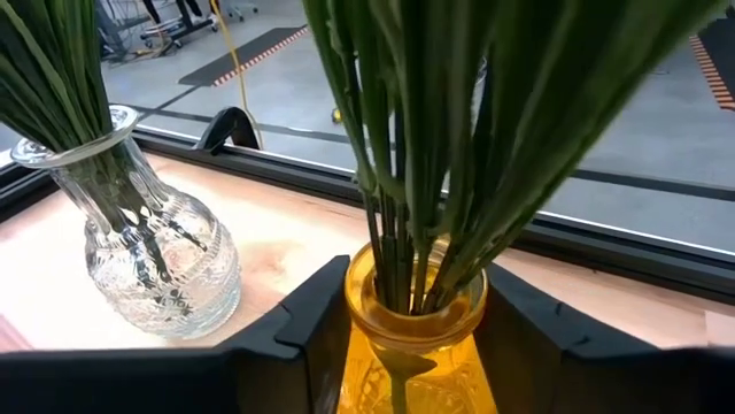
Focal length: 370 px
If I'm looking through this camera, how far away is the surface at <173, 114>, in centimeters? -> 271.0 centimeters
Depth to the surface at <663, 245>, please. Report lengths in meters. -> 0.224 meters
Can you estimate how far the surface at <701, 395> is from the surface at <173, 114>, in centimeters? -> 314.5 centimeters
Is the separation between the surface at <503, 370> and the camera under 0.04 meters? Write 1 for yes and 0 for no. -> 0
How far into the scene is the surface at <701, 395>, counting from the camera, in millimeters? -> 38 millimeters
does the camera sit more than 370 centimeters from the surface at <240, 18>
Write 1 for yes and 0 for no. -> 1
